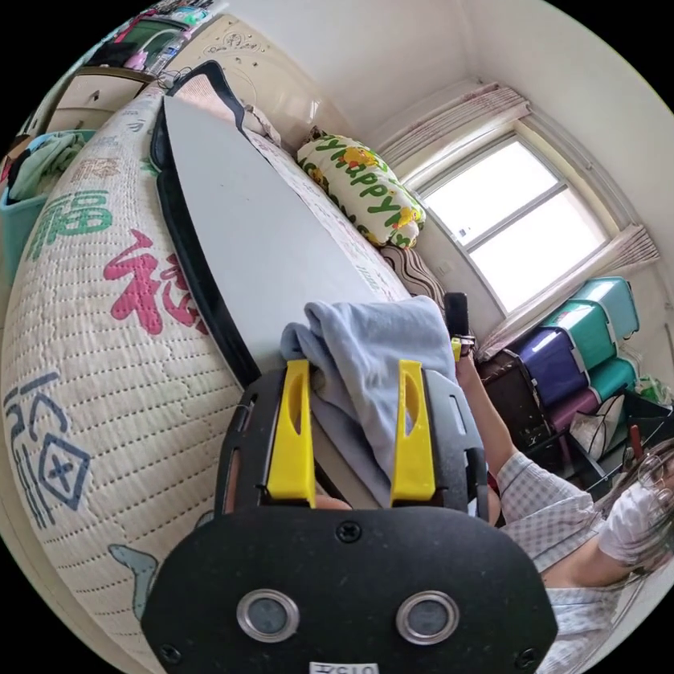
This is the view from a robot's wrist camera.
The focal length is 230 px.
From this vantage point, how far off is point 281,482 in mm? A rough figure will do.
Approximately 61 mm

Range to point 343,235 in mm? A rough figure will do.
Approximately 838 mm

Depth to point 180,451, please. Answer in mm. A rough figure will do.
Approximately 97 mm

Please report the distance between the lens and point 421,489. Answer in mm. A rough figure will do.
Approximately 55 mm

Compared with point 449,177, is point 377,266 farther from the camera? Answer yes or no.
No

